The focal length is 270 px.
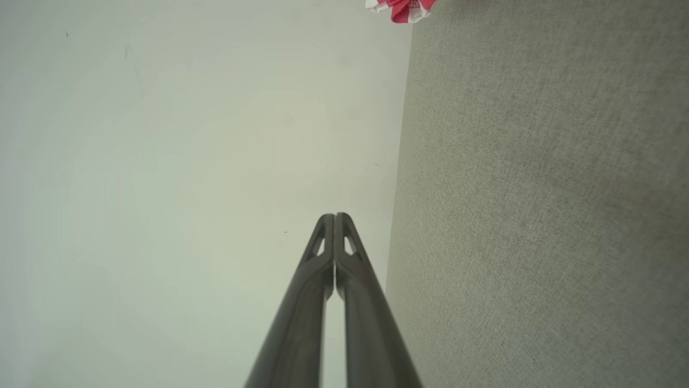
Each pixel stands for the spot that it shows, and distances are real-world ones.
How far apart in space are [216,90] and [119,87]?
100 mm

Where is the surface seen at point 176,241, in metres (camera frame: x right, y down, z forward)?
(-0.211, 0.033, 0.324)

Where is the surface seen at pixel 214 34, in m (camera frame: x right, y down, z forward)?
(-0.151, -0.206, 0.296)

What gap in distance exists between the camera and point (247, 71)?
0.300 metres

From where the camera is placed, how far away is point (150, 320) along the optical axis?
1.183 feet

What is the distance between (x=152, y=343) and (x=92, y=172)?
266 mm

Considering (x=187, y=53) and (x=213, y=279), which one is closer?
(x=187, y=53)

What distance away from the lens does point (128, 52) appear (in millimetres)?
276

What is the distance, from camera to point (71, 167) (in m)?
0.308

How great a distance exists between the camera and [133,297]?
34.5 cm

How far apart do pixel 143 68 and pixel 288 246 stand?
0.258 metres

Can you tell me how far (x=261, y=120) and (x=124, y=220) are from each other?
205 millimetres

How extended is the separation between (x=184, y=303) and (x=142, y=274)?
6.4 centimetres

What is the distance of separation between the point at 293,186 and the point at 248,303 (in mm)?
175

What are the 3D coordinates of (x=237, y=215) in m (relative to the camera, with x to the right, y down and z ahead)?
(-0.132, 0.002, 0.322)

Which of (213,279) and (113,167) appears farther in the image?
(213,279)

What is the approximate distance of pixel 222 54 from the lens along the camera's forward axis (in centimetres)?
29.4

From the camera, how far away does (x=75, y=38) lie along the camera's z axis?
315 millimetres

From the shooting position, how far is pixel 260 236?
0.333 meters

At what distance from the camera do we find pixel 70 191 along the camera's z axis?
31.7 centimetres
